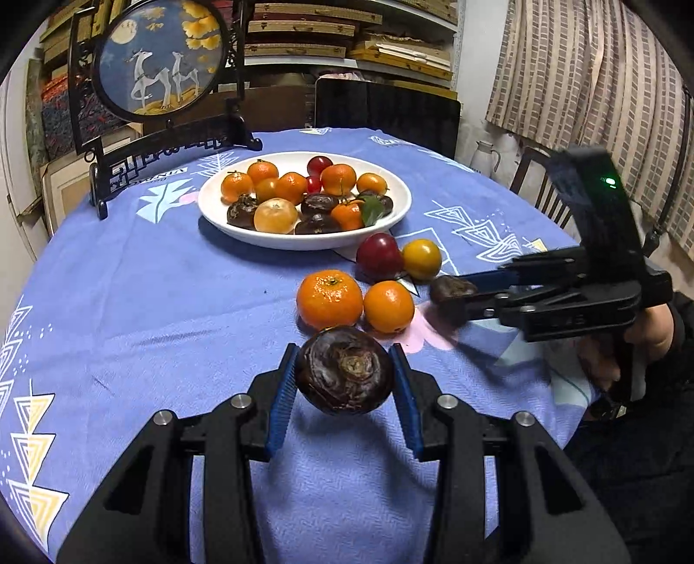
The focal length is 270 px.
How far are the chestnut @ [344, 368] and the cloth @ [152, 304] from each other? Report lengths in cm. -> ~18.3 cm
How far into the scene is the cloth @ [152, 304], counting from the camera? Report lengths in cm. -> ~18.4 cm
how much farther is the oranges @ [330, 298] compared to the chestnut @ [344, 368]
Report lengths in cm. -> ~6.8 cm
Depth-wise, the spot at pixel [533, 319] or the spot at pixel [492, 141]: which comes first? -> the spot at pixel [533, 319]
Which is closer to the camera if you compare the spot at pixel [505, 254] and the spot at pixel [359, 347]? -> the spot at pixel [359, 347]
